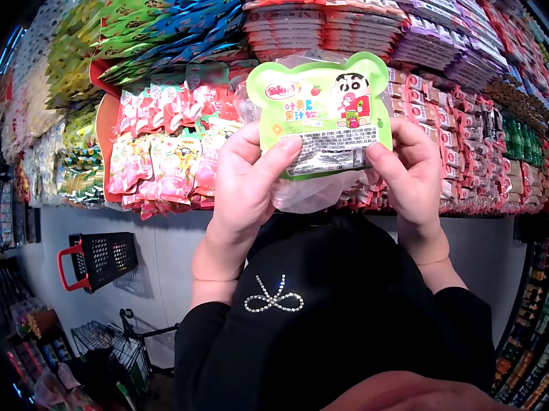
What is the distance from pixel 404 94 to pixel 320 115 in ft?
0.95

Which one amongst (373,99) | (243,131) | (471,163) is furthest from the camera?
(471,163)

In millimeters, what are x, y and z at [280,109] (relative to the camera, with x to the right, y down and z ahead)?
(3, -66, 133)

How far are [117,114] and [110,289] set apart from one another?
2292 mm

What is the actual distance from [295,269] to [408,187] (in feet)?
0.49

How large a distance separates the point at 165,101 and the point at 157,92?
0.03 metres

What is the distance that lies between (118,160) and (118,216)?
1682mm

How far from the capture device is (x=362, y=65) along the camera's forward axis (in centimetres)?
11.2

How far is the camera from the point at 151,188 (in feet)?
1.13

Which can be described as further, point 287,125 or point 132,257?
point 132,257

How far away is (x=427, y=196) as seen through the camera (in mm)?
132

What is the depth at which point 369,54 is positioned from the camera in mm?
104

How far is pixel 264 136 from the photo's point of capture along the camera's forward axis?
149 millimetres

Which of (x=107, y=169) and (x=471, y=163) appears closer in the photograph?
(x=471, y=163)

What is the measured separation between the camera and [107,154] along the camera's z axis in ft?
1.08

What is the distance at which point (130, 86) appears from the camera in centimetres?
30.7

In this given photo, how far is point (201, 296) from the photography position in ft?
0.85

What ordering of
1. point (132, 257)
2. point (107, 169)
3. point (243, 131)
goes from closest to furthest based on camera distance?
point (243, 131) → point (107, 169) → point (132, 257)

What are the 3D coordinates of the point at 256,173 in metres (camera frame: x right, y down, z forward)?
(-0.012, -0.022, 0.140)

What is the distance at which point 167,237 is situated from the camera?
4.935 feet

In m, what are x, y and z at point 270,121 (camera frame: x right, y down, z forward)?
(-0.003, -0.060, 0.141)

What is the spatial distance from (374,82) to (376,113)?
0.02 m

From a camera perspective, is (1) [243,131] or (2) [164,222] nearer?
(1) [243,131]
